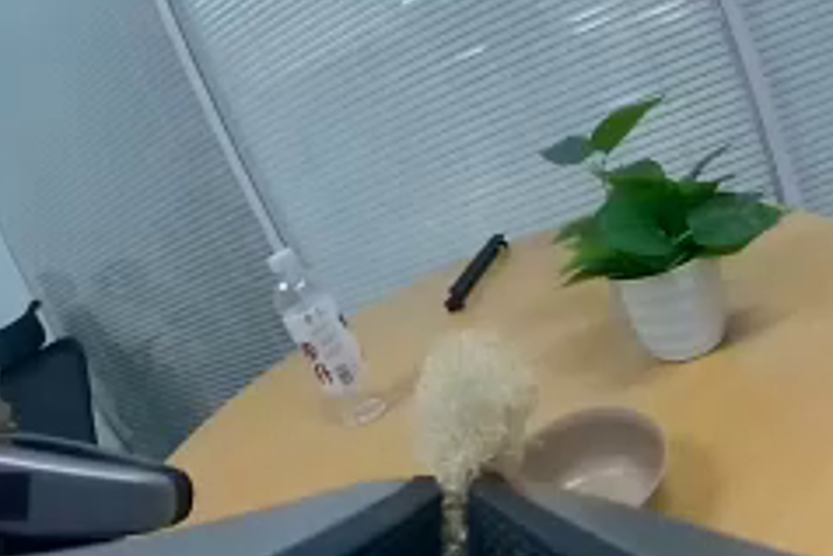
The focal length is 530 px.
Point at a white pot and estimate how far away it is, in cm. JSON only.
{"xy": [673, 309], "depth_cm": 43.1}
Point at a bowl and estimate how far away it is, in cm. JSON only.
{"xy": [603, 452], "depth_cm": 36.5}
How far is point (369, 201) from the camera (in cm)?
118.2
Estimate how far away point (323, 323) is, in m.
0.580
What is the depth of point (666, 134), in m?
0.998
